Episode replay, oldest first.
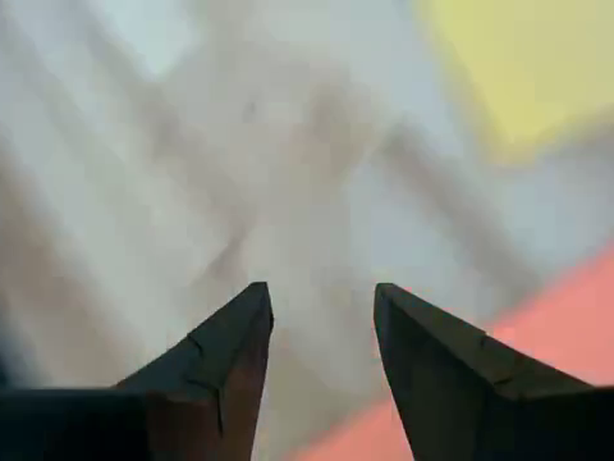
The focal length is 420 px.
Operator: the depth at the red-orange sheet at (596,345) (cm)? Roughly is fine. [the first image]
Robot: Around 19 cm.
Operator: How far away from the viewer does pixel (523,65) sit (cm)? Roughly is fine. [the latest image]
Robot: Around 21 cm.
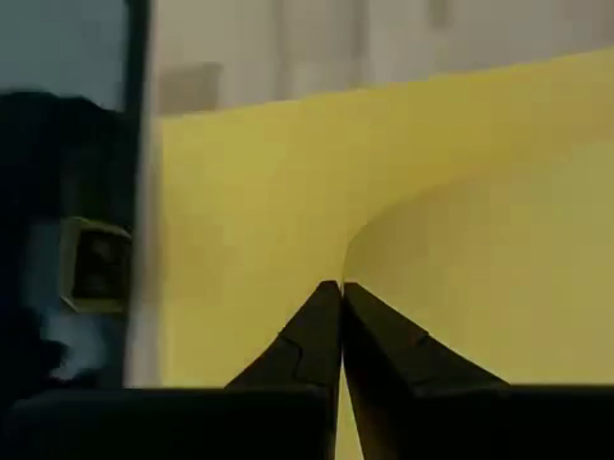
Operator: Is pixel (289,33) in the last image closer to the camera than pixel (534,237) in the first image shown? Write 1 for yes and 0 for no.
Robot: 0
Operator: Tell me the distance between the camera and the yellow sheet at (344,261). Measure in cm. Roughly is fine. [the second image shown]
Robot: Around 21 cm.
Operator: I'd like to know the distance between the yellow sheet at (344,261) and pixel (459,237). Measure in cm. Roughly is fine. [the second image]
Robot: Around 6 cm.
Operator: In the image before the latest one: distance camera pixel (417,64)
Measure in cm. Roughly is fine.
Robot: Around 22 cm.
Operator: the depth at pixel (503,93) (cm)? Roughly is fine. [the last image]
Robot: Around 21 cm.
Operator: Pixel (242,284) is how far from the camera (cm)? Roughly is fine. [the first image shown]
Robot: Around 20 cm.
